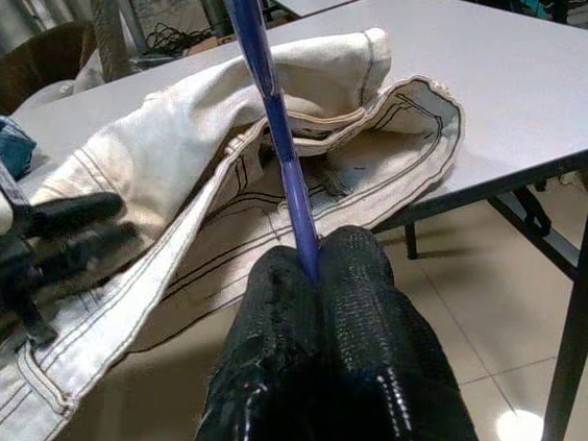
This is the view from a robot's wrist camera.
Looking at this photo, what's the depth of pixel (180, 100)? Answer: approximately 24.1 cm
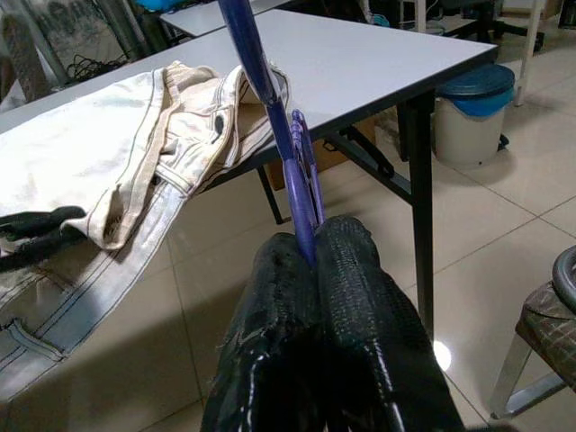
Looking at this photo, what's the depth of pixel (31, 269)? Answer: approximately 29.4 cm
